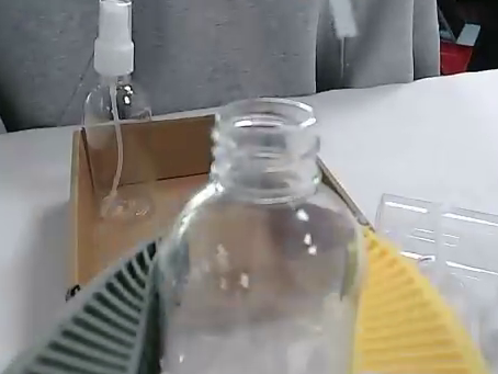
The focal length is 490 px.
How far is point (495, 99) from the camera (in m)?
0.504
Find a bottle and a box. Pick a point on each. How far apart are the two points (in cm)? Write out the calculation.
Bottle: at (261, 253), depth ≈ 11.6 cm
Box: at (167, 150), depth ≈ 36.2 cm
Gap in the image plane ≈ 6.2 cm
Depth gap = 36.2 − 11.6 = 24.6 cm
Total distance = √(gap in the image plane² + depth gap²) = √(6.2² + 24.6²) = 25.4 cm
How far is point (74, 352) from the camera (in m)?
0.101
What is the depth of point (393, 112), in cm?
48.1
